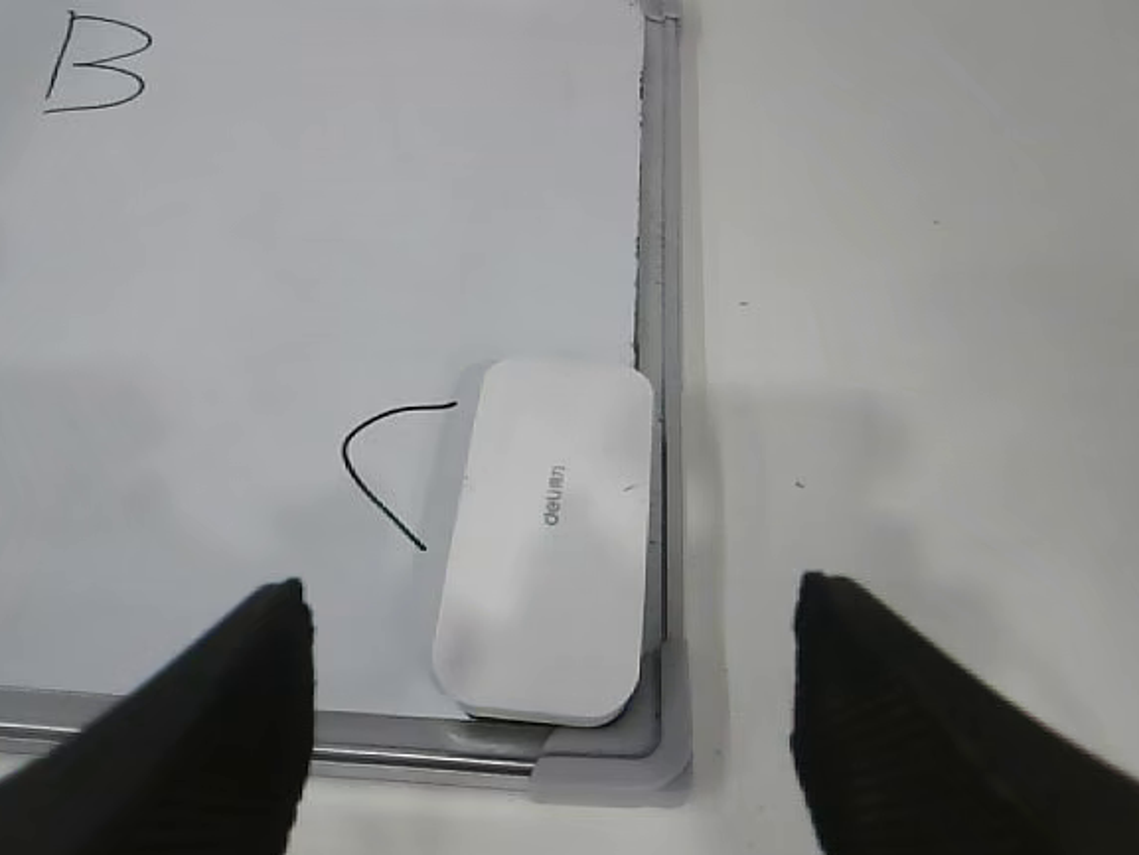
Let's figure out how wide the eraser at (545, 563) is. Measure in cm. A rough figure will do. Use a full sentence.
Answer:
A grasp on the eraser at (545, 563) requires a jaw opening of about 6 cm.
